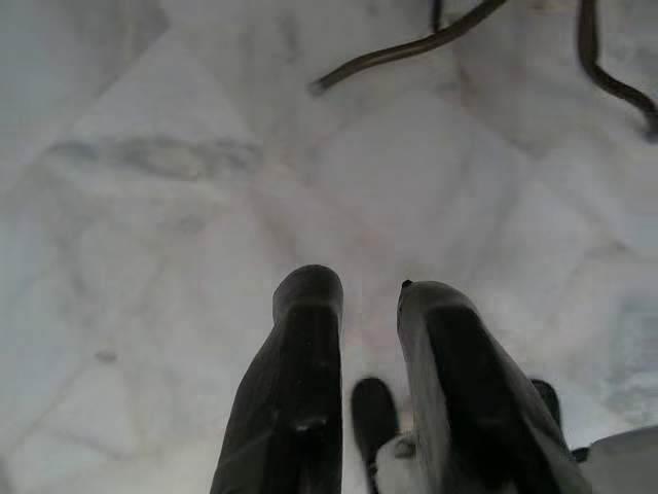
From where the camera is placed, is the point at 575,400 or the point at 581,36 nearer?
the point at 581,36

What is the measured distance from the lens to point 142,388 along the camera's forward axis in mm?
674

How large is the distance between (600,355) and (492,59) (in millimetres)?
601

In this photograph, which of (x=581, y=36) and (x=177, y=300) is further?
(x=177, y=300)

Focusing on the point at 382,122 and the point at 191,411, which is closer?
the point at 191,411

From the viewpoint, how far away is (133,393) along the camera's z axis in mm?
672

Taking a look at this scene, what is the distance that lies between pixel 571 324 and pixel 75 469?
832mm

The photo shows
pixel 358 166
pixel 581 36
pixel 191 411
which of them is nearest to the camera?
pixel 581 36

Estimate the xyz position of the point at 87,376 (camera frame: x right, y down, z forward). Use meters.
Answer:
(-0.401, 0.211, 0.677)

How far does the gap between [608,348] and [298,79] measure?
29.02 inches

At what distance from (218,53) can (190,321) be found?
0.534m

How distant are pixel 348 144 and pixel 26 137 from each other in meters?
0.641

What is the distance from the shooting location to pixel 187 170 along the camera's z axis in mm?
769

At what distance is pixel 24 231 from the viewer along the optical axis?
2.502 ft

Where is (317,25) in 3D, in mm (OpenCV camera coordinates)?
(-33, -453, 849)

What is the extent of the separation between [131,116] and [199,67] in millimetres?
168

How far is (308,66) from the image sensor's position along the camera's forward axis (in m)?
0.830

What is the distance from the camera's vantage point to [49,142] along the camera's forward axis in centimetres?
82.0

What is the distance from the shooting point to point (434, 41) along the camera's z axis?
692 millimetres

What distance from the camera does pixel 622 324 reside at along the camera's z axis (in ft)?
2.301

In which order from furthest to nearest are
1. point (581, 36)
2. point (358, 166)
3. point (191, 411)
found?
point (358, 166) > point (191, 411) > point (581, 36)

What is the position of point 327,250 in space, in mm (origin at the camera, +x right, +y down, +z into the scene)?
(-10, 6, 722)

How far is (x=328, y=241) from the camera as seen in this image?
0.726 m
